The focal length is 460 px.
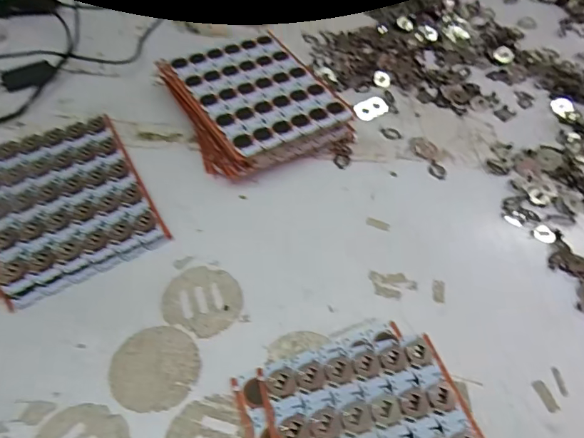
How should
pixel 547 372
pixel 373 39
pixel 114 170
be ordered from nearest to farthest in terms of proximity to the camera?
pixel 547 372
pixel 114 170
pixel 373 39

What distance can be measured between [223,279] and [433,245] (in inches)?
6.50

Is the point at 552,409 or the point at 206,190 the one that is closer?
the point at 552,409

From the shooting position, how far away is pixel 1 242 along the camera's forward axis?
323 millimetres

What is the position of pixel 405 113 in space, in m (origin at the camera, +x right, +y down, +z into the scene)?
(0.115, -0.108, 0.466)

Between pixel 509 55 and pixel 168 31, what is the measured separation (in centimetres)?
39.3

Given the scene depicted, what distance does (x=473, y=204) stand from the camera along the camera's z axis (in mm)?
392

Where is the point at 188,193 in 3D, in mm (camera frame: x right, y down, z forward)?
(-86, -21, 381)

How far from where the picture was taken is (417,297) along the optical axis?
332 mm

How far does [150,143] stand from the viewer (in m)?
0.413

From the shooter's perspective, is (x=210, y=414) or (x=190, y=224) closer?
(x=210, y=414)

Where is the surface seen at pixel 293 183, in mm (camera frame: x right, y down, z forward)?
(1, -30, 395)

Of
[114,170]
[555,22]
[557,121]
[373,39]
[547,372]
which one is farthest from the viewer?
[555,22]

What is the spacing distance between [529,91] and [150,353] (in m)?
0.469

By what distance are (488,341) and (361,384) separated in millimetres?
99

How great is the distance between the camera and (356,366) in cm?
28.7

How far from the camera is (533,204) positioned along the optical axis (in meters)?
0.395

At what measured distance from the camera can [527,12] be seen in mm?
624

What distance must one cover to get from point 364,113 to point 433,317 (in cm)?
22.1

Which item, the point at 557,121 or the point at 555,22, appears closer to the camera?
the point at 557,121

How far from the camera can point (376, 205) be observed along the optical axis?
15.14 inches

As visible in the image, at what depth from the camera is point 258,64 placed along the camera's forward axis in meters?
0.435

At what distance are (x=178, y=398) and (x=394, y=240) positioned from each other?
0.196 metres
